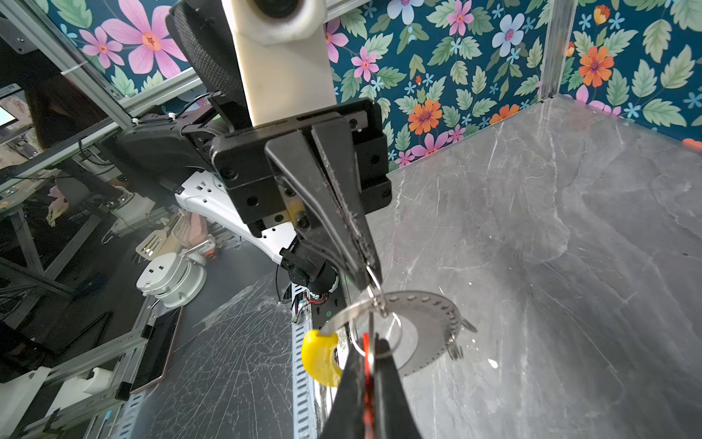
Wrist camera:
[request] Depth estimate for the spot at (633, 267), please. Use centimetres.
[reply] 37.6
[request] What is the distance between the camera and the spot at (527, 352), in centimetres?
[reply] 35.3
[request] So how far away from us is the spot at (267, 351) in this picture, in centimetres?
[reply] 47.9
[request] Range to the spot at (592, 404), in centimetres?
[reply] 30.0
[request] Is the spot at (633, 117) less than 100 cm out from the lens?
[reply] yes
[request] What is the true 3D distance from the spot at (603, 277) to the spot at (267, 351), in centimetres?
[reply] 59.1
